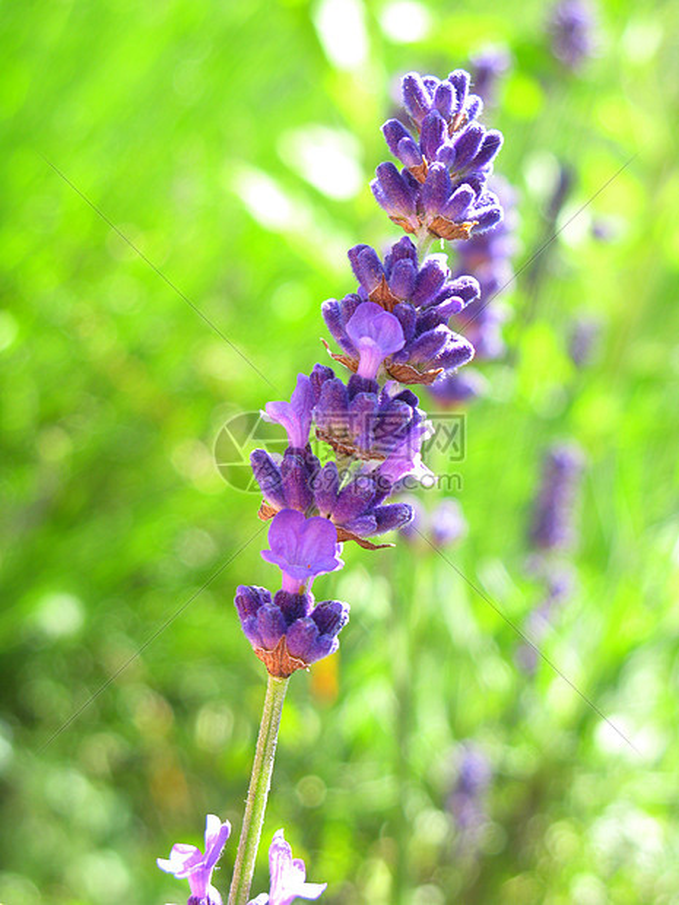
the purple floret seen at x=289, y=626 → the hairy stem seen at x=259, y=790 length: 0.7 inches
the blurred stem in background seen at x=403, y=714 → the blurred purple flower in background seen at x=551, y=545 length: 2.1 inches
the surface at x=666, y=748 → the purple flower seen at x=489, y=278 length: 3.6 inches
